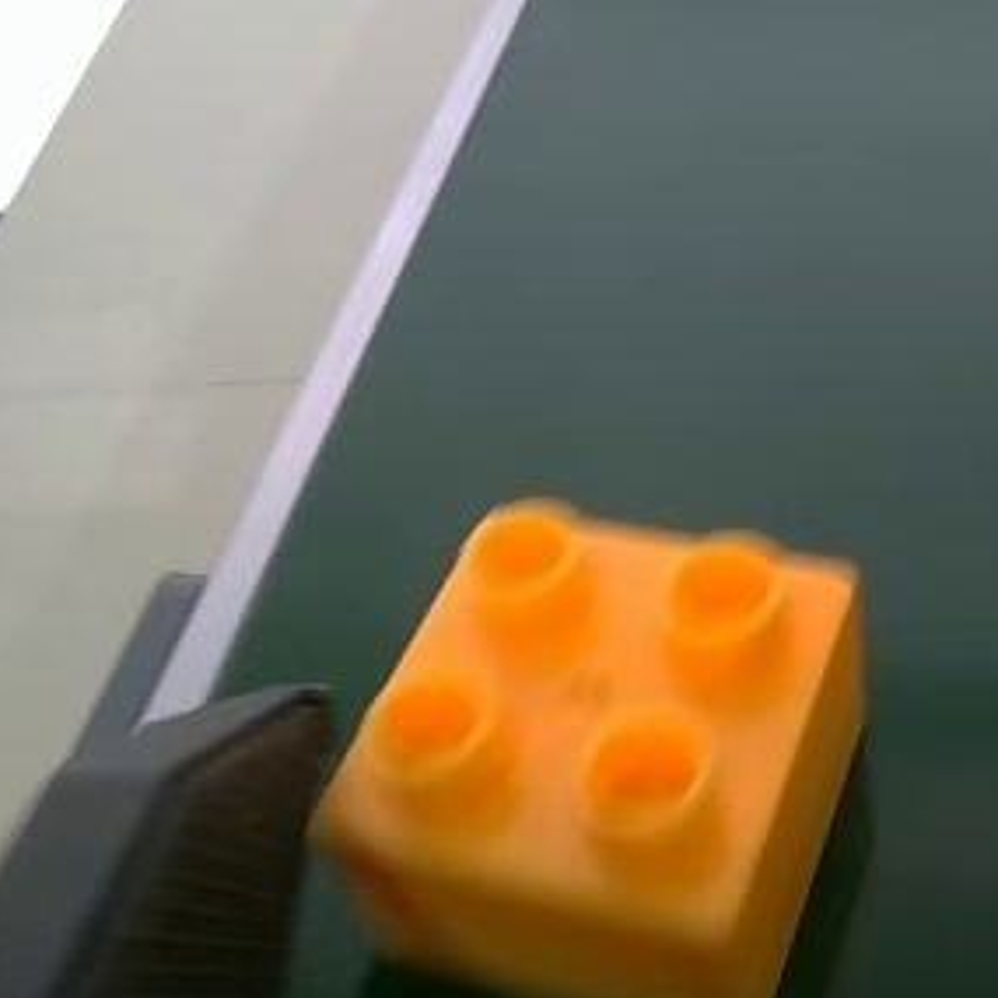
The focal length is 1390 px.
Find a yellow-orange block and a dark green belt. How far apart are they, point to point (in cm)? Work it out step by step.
Yellow-orange block: pixel (572, 814), depth ≈ 9.1 cm
Dark green belt: pixel (751, 271), depth ≈ 15.2 cm
Offset across the image ≈ 5.3 cm
Depth offset = 15.2 − 9.1 = 6.1 cm
Straight-line distance = √(offset across the image² + depth offset²) = √(5.3² + 6.1²) = 8.1 cm
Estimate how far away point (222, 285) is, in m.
0.283
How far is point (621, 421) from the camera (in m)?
0.140
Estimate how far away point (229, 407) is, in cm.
25.7
